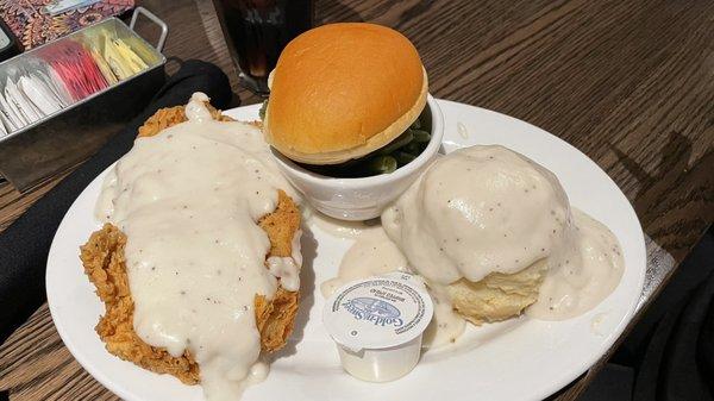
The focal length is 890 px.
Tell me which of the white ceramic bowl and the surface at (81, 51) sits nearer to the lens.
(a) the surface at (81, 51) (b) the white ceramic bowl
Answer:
b
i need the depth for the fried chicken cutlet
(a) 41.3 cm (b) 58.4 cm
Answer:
a
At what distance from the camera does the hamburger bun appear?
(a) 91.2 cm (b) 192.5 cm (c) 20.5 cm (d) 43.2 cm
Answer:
d
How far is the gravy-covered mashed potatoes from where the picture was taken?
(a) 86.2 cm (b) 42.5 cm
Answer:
b
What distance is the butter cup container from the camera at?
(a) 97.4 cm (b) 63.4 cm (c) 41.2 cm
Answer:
c
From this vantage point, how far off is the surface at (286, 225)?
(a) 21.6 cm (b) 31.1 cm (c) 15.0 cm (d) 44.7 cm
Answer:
d
